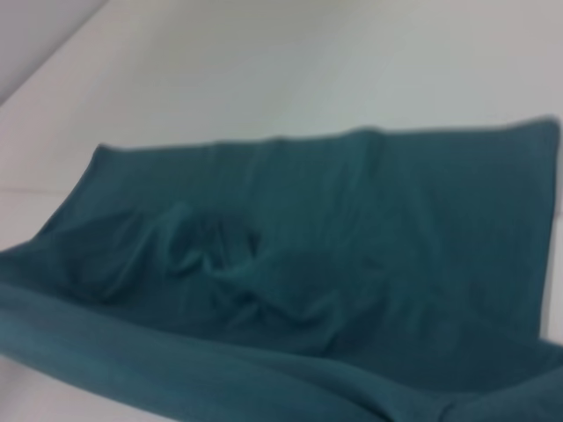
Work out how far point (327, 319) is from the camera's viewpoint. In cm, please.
Roughly 39.1 cm from the viewpoint.

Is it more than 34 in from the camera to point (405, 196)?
no

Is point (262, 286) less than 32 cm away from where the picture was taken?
no

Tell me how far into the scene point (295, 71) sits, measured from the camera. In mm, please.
Somewhere near 679 mm.

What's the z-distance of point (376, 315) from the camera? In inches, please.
The depth is 15.0 in.

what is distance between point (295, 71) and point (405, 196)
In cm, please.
They're about 29.7 cm apart.

